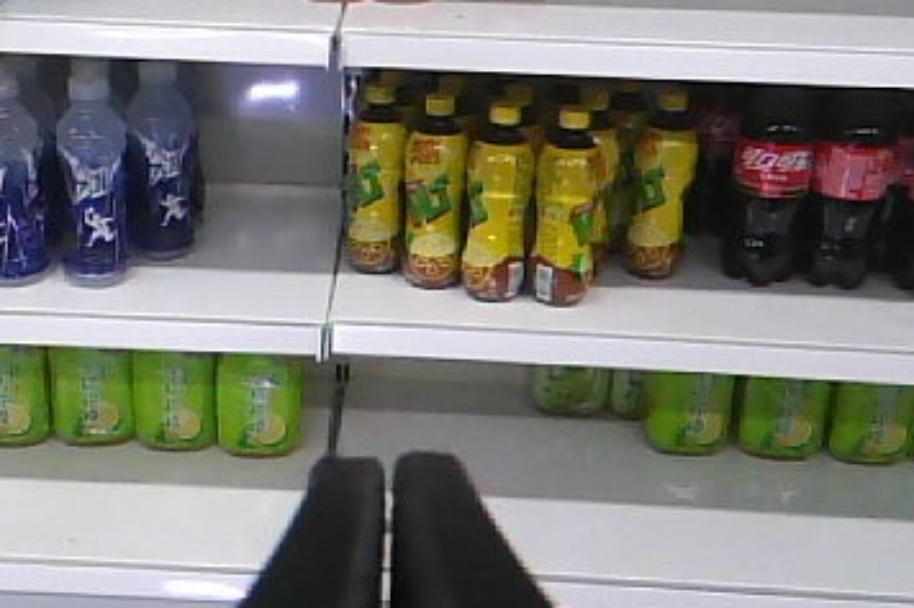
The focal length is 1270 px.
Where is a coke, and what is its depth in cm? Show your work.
Location: (776, 142)
Endpoints: (735, 179), (806, 190)
Span in the image = √((806 - 735)² + (190 - 179)²) = 72 px
Physical span ≈ 7.3 cm
Depth = focal length × physical span / span in the image = 1270 × 7.3 / 72 = 128.8 cm
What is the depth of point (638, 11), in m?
1.260
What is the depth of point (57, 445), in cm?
150.1
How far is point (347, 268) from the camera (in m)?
1.389
